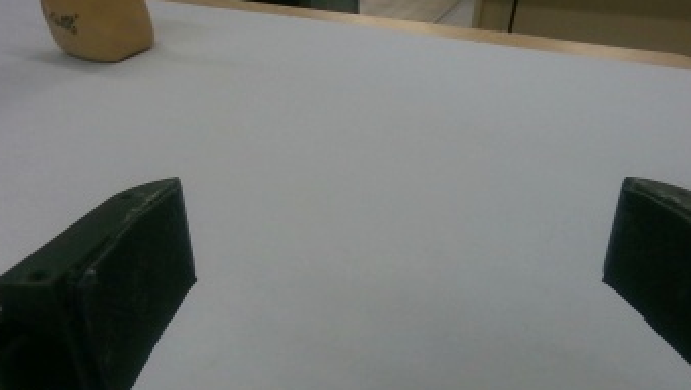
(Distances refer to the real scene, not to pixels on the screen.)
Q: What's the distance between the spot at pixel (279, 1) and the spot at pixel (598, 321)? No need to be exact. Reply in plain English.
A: Measured point to point, the spot at pixel (279, 1) and the spot at pixel (598, 321) are 1.60 metres apart.
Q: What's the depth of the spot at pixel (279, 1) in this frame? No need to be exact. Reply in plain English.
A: The spot at pixel (279, 1) has a depth from the camera of 1.56 metres.
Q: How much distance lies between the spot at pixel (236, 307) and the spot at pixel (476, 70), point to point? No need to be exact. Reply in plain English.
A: As the crow flies, the spot at pixel (236, 307) to the spot at pixel (476, 70) is 0.28 metres.
